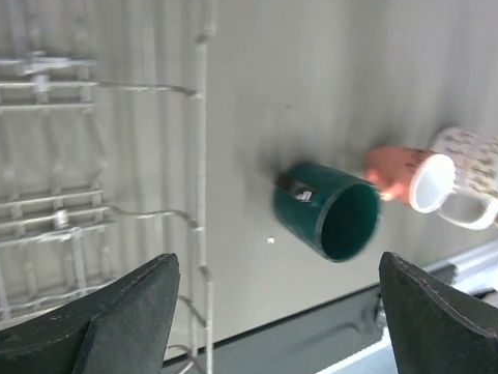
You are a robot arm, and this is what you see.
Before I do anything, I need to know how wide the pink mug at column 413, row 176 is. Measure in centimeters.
6.3 cm

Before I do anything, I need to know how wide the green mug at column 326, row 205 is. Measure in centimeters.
8.1 cm

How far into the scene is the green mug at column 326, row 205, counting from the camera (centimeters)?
37.9 cm

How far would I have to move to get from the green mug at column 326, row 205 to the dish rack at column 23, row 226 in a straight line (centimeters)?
25.5 cm

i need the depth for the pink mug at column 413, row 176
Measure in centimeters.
43.8 cm

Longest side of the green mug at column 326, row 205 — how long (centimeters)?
11.4 cm

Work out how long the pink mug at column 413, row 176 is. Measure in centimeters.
10.4 cm

